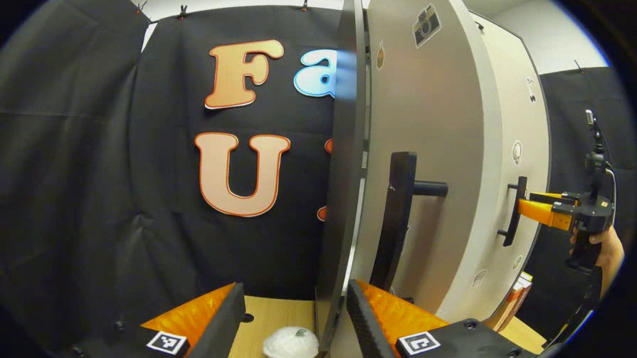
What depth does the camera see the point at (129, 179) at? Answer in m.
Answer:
About 0.568 m.
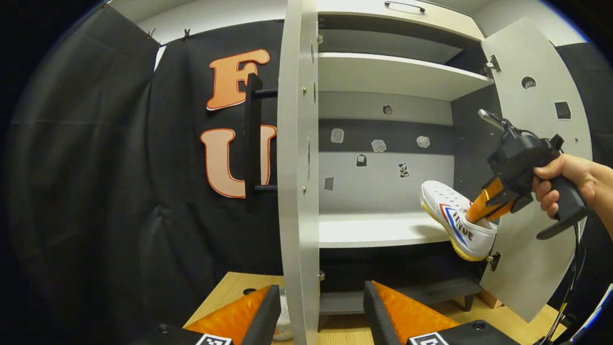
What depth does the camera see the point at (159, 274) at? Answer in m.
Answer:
About 0.694 m.
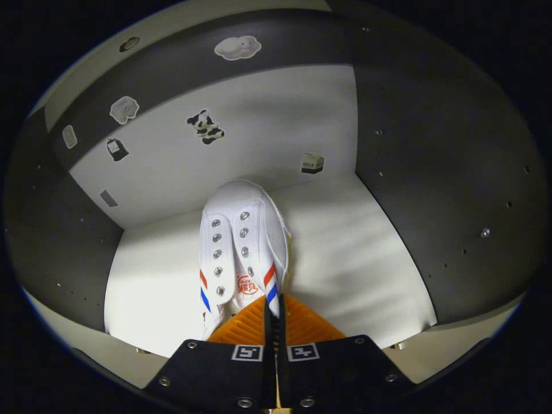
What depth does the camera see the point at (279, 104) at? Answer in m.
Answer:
About 0.191 m.
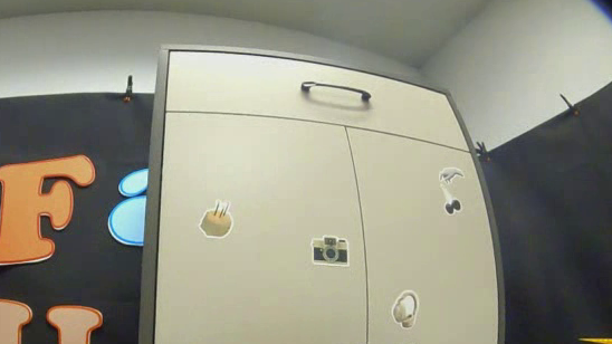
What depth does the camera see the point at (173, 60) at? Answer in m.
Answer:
About 0.545 m.
